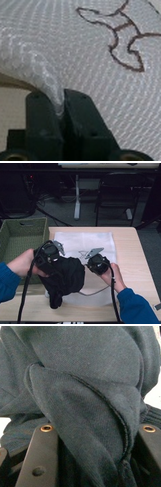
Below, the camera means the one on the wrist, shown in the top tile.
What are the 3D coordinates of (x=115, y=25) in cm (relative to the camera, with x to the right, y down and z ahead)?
(2.6, -4.3, 24.1)

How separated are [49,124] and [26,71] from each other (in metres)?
0.044

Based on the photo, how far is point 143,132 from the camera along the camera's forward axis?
207 mm

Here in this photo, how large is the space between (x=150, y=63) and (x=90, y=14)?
58 mm

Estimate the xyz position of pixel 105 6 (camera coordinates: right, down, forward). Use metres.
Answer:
(0.019, -0.060, 0.249)

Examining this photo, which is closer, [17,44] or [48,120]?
[48,120]

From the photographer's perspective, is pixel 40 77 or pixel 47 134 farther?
pixel 40 77

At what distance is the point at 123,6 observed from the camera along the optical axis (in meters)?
0.258

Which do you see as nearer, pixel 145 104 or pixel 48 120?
pixel 48 120

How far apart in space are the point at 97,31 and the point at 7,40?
110mm

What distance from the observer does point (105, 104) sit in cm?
19.9

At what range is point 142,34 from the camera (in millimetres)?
248

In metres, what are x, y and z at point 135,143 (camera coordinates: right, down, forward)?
(0.035, 0.042, 0.202)

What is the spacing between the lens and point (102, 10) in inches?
9.64

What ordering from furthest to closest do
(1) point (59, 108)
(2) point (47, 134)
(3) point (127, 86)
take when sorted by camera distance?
1. (3) point (127, 86)
2. (1) point (59, 108)
3. (2) point (47, 134)

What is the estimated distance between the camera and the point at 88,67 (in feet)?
0.668

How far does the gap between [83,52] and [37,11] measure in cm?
4.4

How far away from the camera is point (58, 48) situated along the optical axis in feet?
0.649

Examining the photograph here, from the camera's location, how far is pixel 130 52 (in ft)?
0.757

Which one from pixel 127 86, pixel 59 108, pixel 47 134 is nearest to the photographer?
pixel 47 134

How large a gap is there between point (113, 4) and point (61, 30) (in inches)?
2.63

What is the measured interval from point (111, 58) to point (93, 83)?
28 mm

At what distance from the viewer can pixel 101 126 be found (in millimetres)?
88
